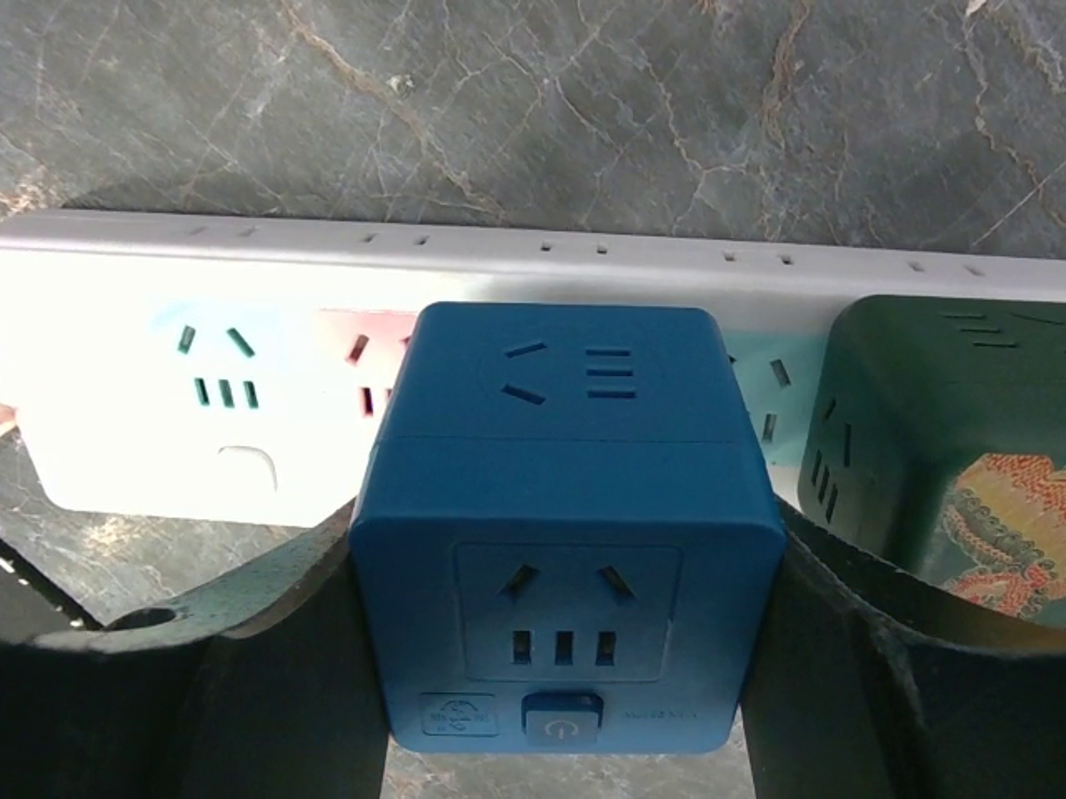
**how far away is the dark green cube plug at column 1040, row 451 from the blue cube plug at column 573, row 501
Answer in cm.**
approximately 7 cm

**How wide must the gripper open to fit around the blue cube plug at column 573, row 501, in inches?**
approximately 2 in

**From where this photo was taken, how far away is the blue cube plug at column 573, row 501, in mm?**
approximately 97 mm

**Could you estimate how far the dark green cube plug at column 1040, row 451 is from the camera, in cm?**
approximately 11 cm

